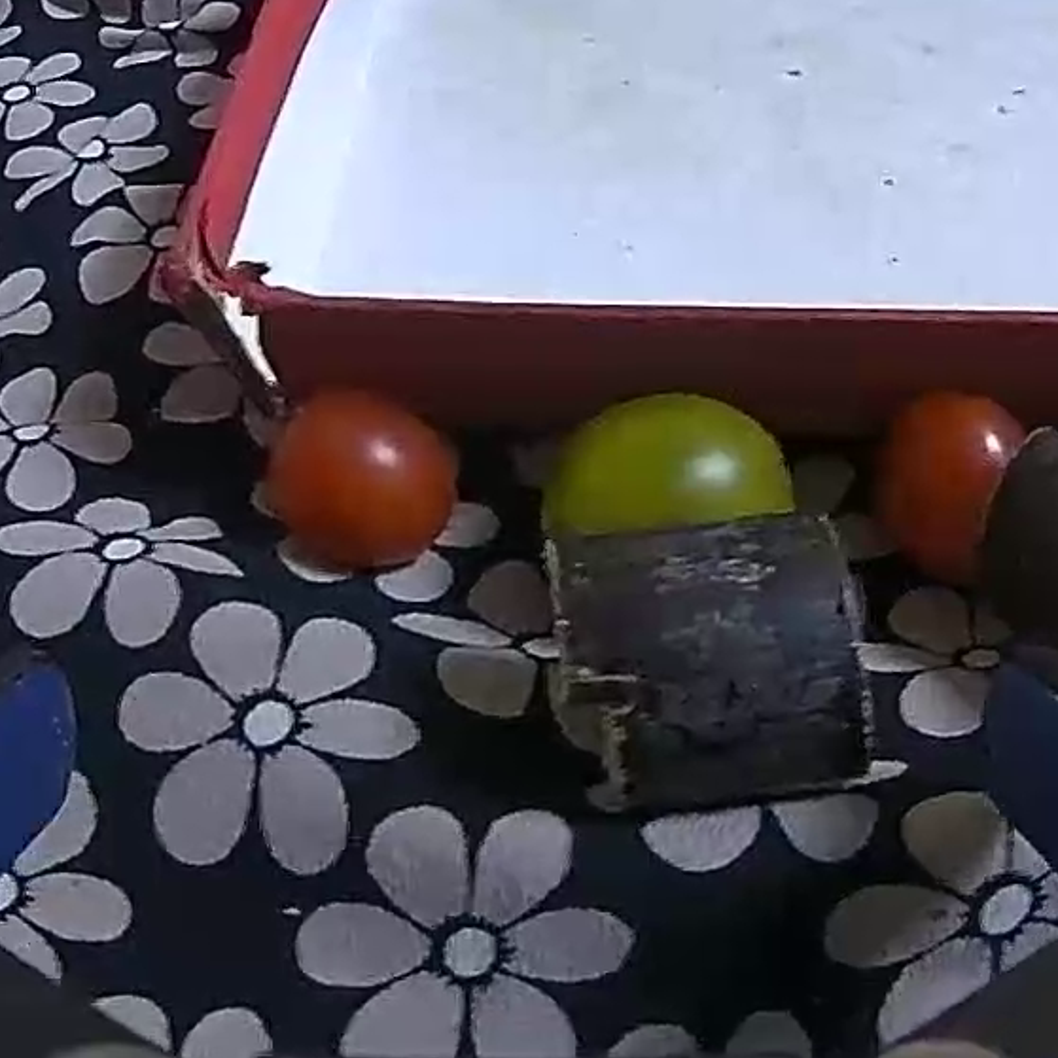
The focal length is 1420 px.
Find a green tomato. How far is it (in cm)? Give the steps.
Position in the image: (655, 462)
Endpoints: (553, 473), (779, 448)
Apparent span = sqrt((779 - 553)^2 + (473 - 448)^2) = 227 px
Physical span: about 3.1 cm
Depth = focal length * physical span / apparent span = 1420 * 3.1 / 227 = 19.4 cm
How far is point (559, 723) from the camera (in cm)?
16.9
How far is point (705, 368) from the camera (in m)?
0.206
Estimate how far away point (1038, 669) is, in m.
0.123
